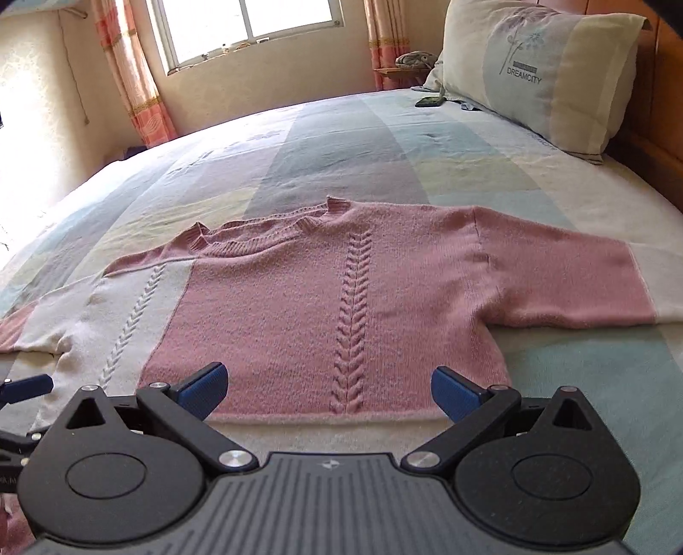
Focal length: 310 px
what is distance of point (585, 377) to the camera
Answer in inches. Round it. 6 in.
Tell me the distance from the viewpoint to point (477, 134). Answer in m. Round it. Roughly 0.54 m from the viewpoint.
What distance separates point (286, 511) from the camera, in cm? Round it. It's 4 cm away.
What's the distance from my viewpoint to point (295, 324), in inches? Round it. The camera is 10 in from point (295, 324).
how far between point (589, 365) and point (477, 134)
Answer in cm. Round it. About 55 cm apart.
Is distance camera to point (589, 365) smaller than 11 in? yes
